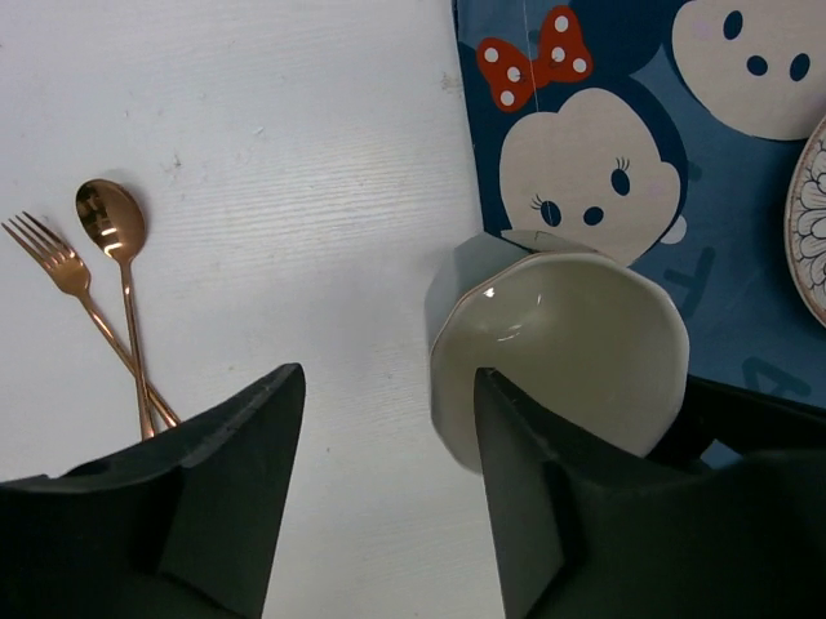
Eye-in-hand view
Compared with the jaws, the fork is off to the left.
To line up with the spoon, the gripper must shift left.
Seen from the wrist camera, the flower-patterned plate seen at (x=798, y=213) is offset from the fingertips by 29 centimeters to the right.
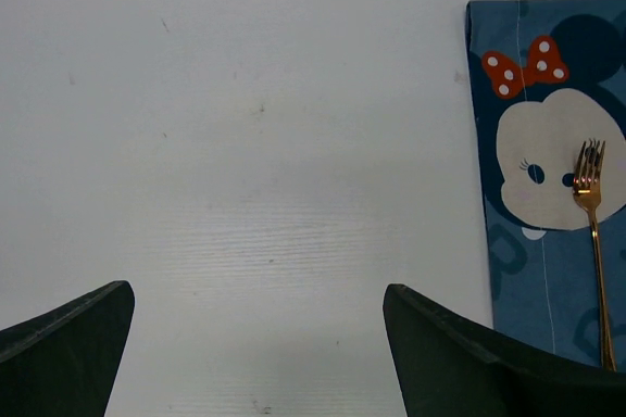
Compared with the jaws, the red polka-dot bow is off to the right.
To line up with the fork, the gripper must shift right.
